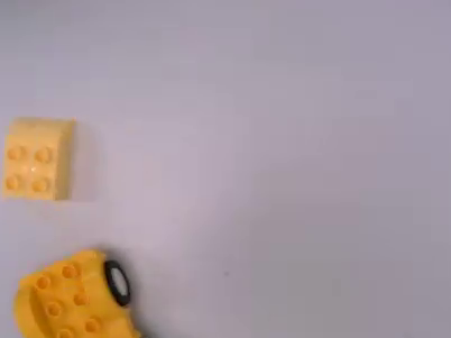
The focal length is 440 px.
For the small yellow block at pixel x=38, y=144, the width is four centimetres.
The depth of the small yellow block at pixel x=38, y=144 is twenty-four centimetres.
